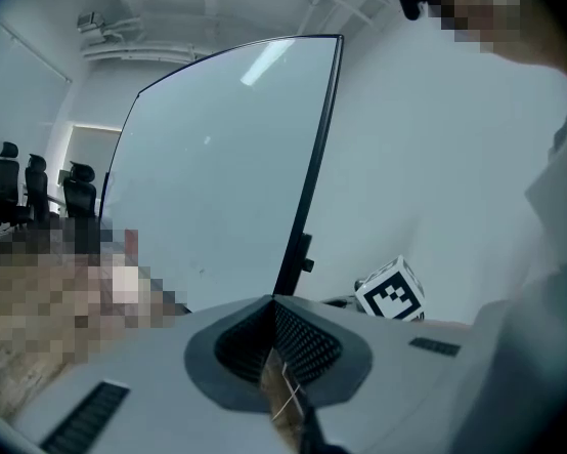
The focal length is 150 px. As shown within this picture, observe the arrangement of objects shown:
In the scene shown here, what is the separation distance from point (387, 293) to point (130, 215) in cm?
90.6

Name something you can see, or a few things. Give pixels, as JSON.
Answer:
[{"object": "board", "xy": [219, 180]}]

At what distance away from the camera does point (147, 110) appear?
479 millimetres

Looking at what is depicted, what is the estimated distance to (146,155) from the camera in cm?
47.7

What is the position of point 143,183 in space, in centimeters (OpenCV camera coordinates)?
(-58.8, -17.6, 48.9)

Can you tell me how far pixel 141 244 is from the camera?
0.49 metres

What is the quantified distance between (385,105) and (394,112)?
4.74 inches

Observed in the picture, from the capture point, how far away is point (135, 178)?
500mm

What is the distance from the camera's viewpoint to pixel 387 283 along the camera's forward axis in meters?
0.19

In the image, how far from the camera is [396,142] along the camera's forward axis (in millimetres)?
701

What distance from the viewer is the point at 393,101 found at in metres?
0.70

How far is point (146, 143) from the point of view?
0.48m

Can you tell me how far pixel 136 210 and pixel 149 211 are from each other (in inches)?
4.33

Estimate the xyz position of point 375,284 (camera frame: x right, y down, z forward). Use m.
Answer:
(0.126, 0.079, 0.193)
